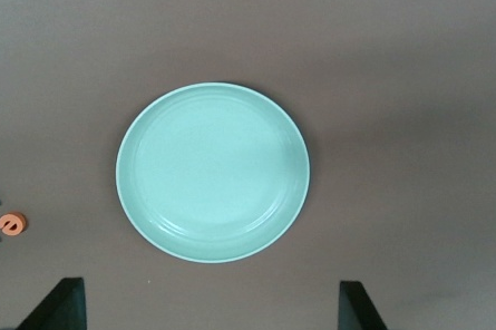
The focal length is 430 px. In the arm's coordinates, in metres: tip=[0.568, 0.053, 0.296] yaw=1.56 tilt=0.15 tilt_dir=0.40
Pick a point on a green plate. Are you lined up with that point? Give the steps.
Green plate: pixel (213, 172)
Spot straight below the gripper: (214, 120)
Error right in the image ~ -0.002 m
Error up in the image ~ -0.057 m
Image right, in the arm's axes = (cos(yaw), sin(yaw)) = (cos(1.56), sin(1.56)) = (0.011, 1.000)
Image up, in the arm's axes = (-sin(yaw), cos(yaw)) = (-1.000, 0.011)
Move = error right * image right + error up * image up = -0.002 * (0.011, 1.000) + (-0.057) * (-1.000, 0.011) = (0.057, -0.003) m
New position = tip + move = (0.568, 0.053) + (0.057, -0.003) = (0.625, 0.050) m
Distance to move = sqrt(0.057**2 + (-0.003)**2) = 0.057 m
Lined up (within 0.02 m)? 0.057 >= 0.02, so no
